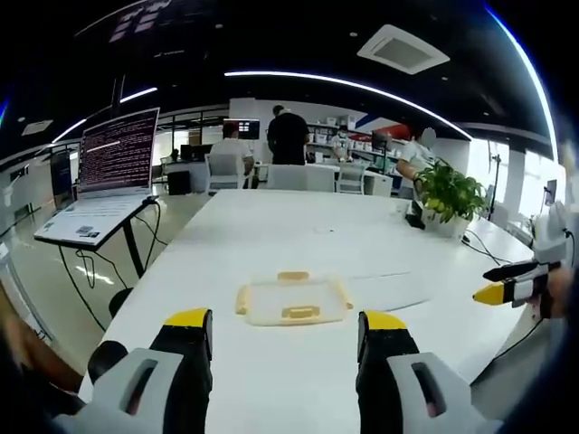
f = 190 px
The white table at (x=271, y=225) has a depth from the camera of 64.8 cm.
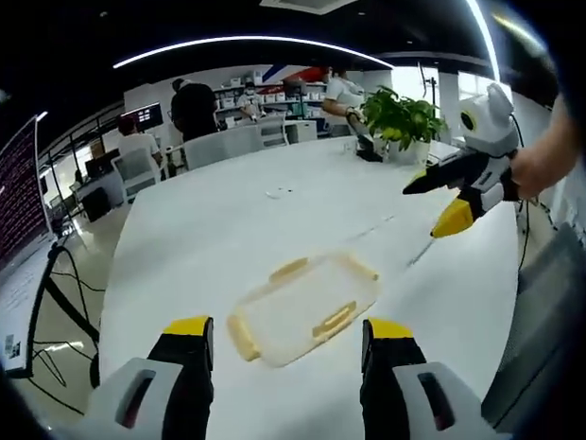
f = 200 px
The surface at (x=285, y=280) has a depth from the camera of 27.2 cm.
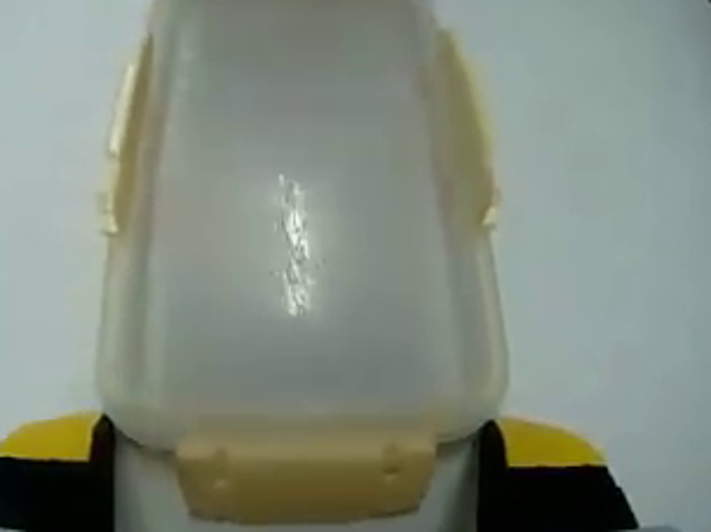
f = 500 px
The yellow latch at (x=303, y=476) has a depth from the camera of 11.2 cm.
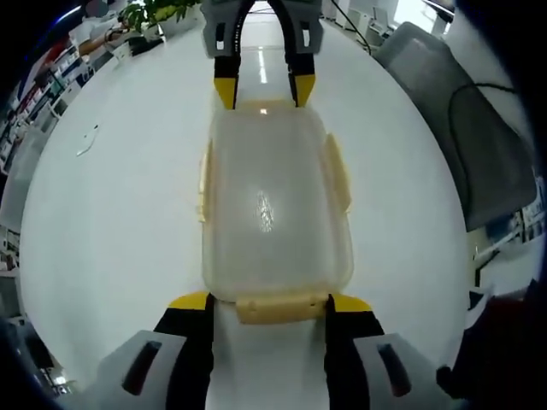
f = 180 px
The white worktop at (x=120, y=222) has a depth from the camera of 13.9 cm.
